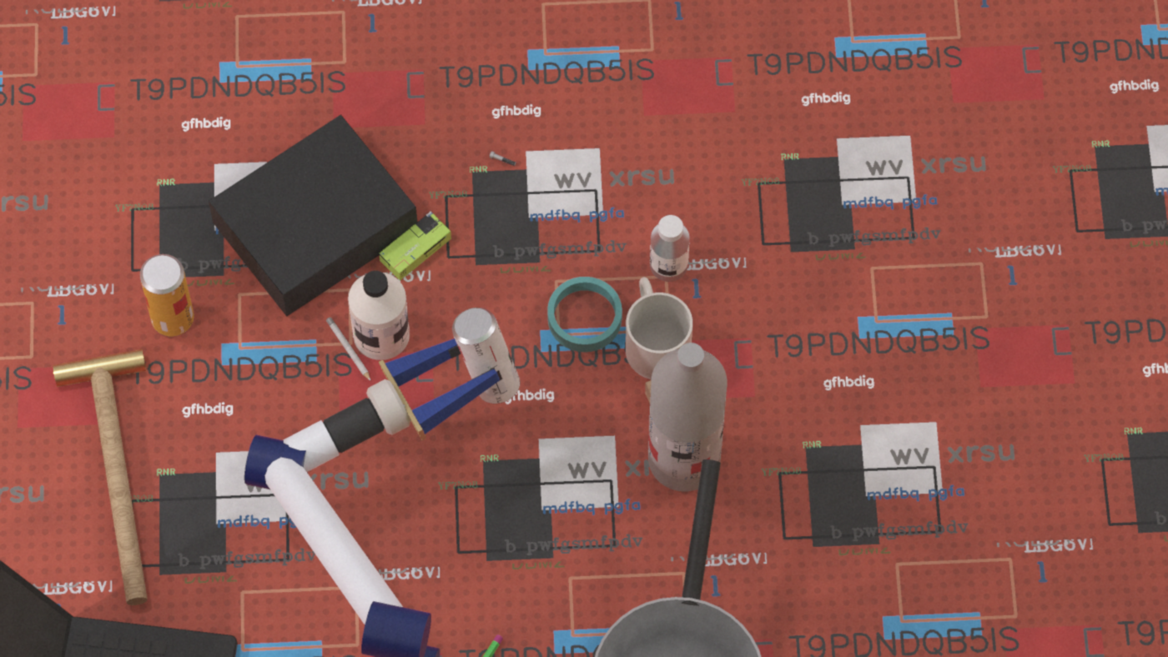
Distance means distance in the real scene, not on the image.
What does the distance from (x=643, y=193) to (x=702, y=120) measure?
0.418ft

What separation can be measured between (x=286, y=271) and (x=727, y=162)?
1.895ft

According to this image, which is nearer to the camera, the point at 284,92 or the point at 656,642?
the point at 656,642

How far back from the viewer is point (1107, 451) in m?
4.588

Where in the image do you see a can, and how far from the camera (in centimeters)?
[167,295], 453.8 centimeters

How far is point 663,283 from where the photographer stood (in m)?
4.680

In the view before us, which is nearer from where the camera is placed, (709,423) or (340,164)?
(709,423)

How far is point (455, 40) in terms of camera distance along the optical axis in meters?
4.820

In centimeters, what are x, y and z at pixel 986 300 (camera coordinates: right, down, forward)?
(49.8, -3.5, 467.0)

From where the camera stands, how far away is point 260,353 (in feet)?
15.229

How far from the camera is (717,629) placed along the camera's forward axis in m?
4.438

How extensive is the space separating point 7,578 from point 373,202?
67.2 centimetres

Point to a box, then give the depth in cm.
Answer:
(415, 246), 467.5 cm

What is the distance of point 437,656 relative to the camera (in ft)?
14.184

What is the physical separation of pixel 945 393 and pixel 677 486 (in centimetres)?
35.4

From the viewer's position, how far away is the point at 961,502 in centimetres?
456.1

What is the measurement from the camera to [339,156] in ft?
15.351

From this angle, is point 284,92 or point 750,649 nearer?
point 750,649

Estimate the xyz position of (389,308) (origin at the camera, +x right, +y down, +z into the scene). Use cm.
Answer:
(-23.4, -2.4, 453.4)
